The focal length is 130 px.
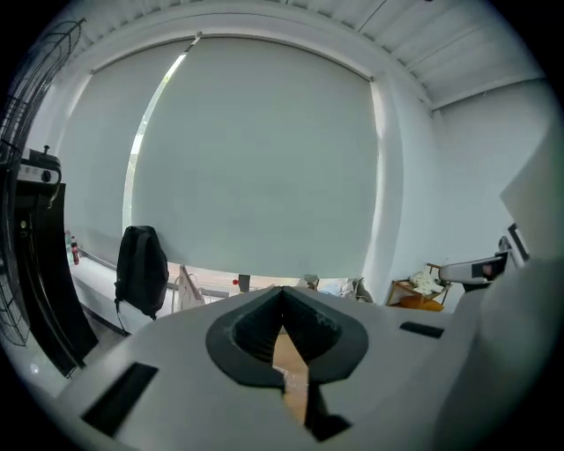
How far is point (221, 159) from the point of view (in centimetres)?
65.3

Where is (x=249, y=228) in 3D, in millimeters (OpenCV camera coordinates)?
(-165, 23, 724)

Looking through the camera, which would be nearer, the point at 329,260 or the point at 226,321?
the point at 226,321

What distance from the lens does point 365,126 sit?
79.0cm

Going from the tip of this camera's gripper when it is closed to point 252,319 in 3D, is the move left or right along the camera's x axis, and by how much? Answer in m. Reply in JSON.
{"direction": "left", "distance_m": 0.024}

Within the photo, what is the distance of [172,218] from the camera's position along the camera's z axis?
638 millimetres

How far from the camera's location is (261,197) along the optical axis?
0.716m

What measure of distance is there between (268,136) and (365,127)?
0.778 metres

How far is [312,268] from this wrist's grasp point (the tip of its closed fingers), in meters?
0.774

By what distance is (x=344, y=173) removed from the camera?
0.792 meters

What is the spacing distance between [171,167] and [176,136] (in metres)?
0.193

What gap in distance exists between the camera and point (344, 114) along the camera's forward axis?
74.8 cm

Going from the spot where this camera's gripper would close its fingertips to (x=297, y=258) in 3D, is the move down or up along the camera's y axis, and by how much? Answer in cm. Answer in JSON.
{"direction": "down", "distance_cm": 15.5}

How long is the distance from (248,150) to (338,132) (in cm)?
62.1

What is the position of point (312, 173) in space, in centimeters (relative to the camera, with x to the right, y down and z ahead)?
(19.5, -30.3, 75.3)

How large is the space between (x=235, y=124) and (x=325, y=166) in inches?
23.25

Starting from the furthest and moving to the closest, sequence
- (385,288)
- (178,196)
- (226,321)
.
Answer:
(385,288) > (178,196) > (226,321)

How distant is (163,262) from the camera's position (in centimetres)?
57.8

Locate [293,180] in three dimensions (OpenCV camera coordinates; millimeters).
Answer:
(76, -255, 737)

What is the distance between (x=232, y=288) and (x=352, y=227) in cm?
86.1

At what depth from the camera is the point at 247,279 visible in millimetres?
765

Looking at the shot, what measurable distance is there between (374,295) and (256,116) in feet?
4.727

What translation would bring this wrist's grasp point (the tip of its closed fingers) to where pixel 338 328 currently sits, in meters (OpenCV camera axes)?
(0.021, -0.002, -0.057)

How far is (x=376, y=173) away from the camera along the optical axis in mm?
846

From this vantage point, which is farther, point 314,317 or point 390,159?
point 390,159

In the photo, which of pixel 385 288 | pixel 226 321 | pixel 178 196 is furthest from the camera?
pixel 385 288

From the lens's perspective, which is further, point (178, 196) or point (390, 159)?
point (390, 159)
